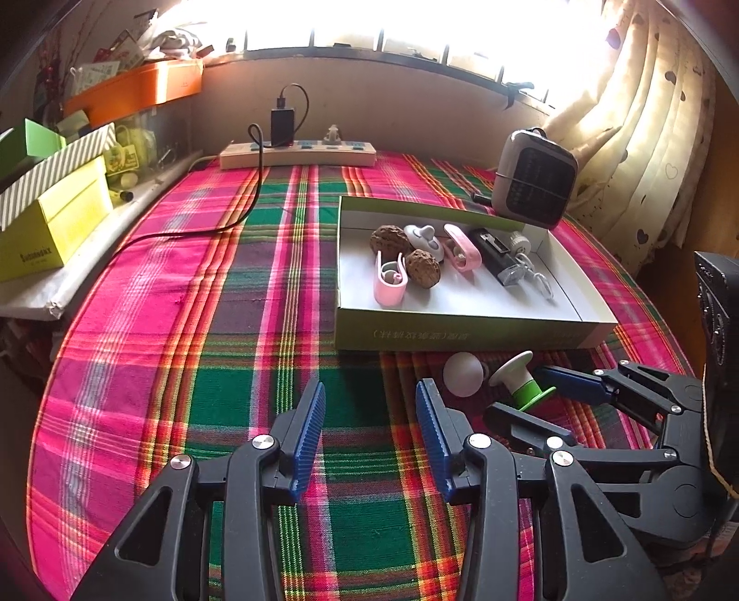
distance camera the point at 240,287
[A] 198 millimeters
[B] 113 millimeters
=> A
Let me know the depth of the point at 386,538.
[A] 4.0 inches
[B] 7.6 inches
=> A
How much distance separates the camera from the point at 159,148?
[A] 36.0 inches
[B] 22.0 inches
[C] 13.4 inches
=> C
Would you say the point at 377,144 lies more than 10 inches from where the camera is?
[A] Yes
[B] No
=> A
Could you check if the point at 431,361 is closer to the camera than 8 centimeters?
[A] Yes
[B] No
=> B
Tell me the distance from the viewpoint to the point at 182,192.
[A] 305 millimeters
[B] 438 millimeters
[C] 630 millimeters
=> A
